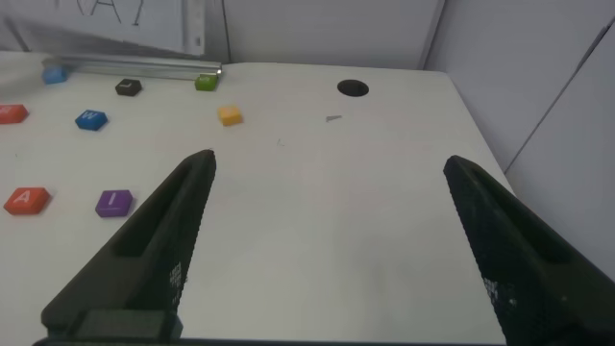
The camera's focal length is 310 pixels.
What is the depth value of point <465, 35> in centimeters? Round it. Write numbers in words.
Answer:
fifty-eight centimetres
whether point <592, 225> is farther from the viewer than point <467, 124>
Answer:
nope
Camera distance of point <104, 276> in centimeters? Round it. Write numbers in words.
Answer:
seven centimetres
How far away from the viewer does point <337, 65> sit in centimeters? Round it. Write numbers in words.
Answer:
sixty-seven centimetres
